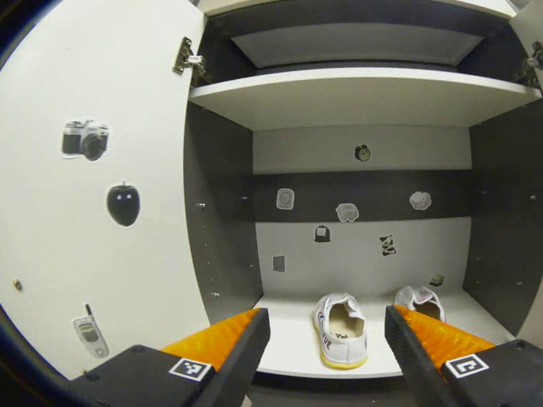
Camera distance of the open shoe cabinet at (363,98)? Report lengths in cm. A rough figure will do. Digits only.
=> 31
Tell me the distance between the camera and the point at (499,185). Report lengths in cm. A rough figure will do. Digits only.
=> 29
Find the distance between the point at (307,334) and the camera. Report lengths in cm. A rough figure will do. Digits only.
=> 38
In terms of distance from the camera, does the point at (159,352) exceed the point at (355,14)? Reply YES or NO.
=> NO.
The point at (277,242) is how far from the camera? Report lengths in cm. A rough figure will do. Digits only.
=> 53
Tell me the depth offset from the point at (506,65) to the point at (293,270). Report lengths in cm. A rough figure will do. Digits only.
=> 34
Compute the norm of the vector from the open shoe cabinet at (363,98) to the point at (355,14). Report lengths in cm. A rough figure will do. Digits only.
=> 19
